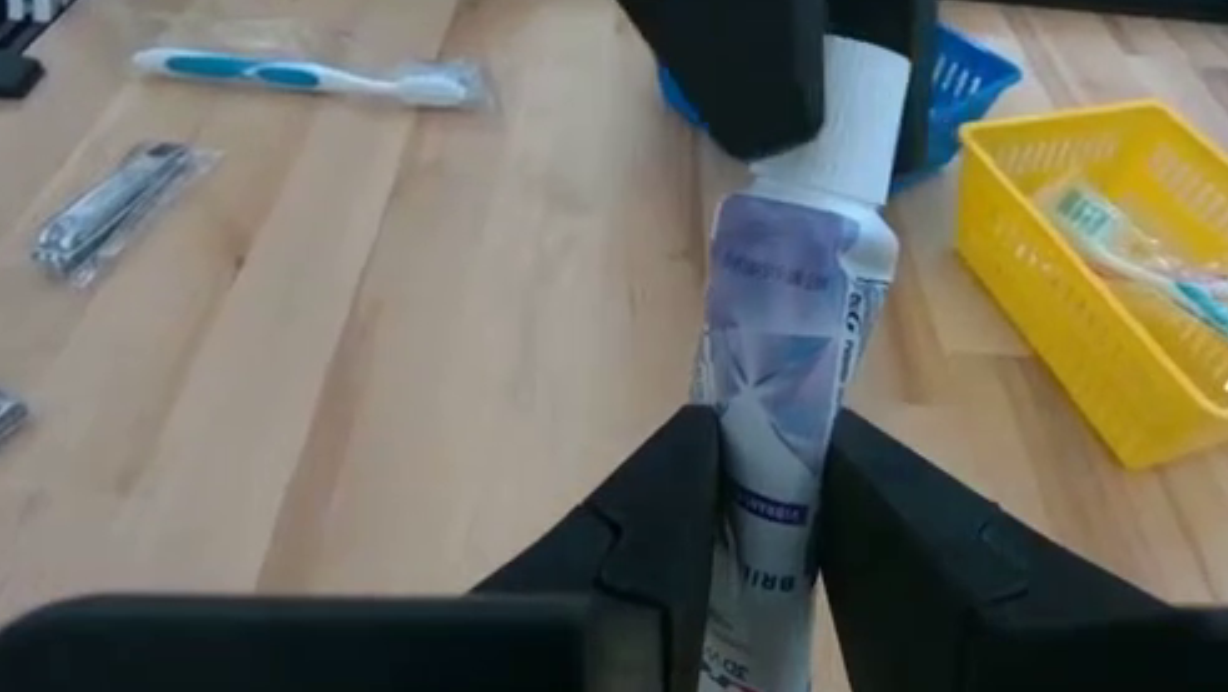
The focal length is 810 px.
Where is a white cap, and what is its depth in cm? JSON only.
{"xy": [839, 166], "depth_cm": 9.2}
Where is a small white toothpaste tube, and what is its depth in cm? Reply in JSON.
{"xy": [804, 243], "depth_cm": 9.1}
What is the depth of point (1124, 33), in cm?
53.2
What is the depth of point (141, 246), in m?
0.316
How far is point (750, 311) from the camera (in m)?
0.093
